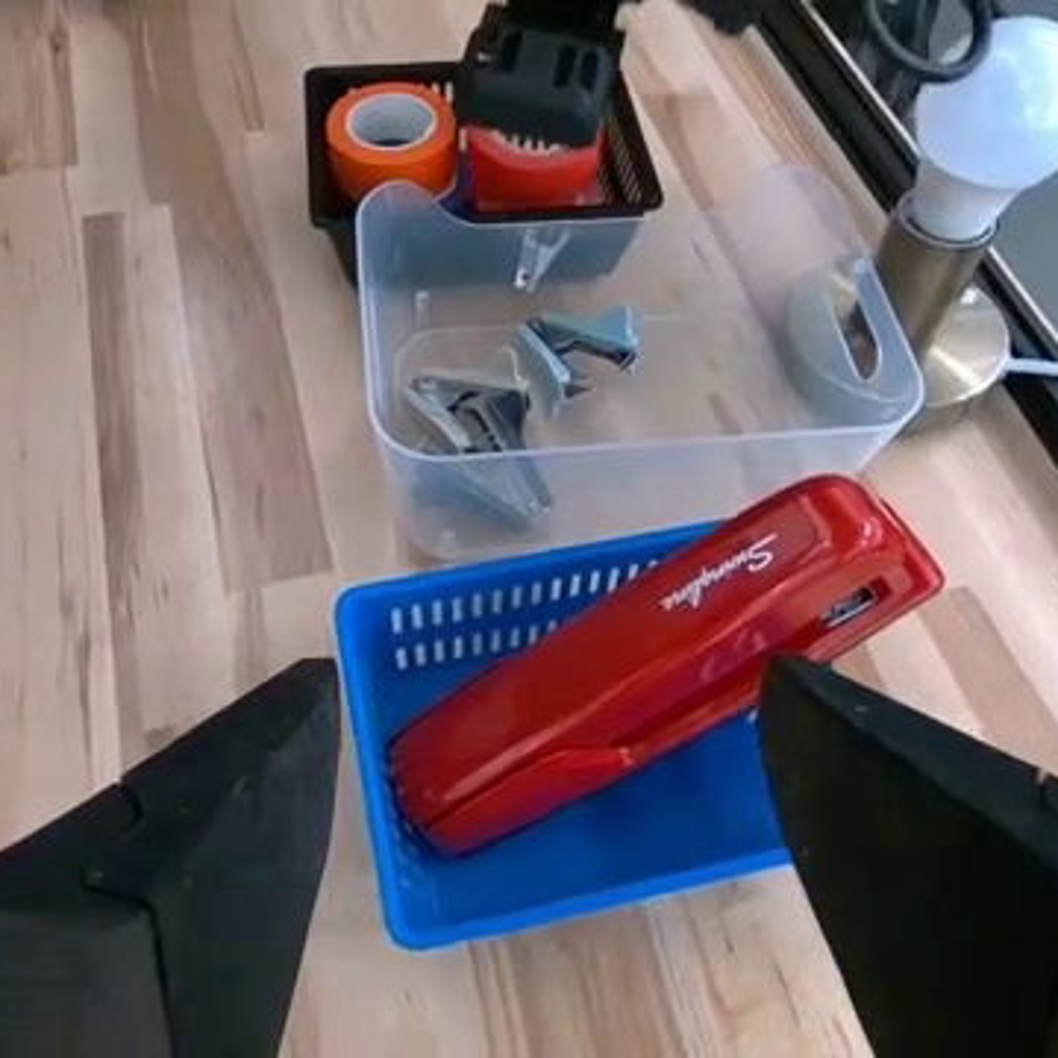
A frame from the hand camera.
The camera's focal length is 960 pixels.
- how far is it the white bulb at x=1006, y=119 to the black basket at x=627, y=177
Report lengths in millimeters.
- I get 170 millimeters.
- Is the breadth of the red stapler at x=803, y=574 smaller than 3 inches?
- Yes
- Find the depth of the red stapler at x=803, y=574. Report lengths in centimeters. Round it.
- It's roughly 24 centimeters from the lens.
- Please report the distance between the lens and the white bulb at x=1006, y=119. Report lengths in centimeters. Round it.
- 32 centimeters or so.
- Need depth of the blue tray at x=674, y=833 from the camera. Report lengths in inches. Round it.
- The blue tray at x=674, y=833 sits about 13 inches away.
